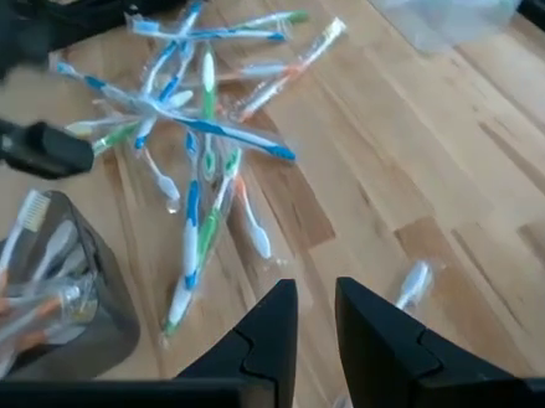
Prompt: Where is the toothbrush at [257, 235] left-right relative to the gripper fingers, and how far in cm? Use signs: + is right.
Response: -3.4

Prompt: 30 centimetres forward along the gripper axis — would that still leave it short of the toothbrush at [257, 235]? (Y/N)
Response: N.

